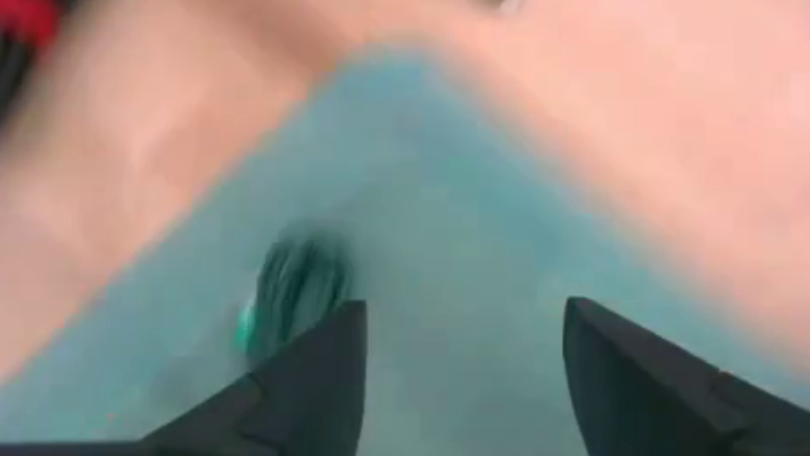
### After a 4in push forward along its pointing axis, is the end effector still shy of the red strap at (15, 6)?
yep

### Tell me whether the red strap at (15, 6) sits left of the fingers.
yep

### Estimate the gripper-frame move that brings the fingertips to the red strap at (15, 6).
left by 6.6in, up by 2.2in, forward by 5.6in

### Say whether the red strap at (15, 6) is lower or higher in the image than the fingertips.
higher

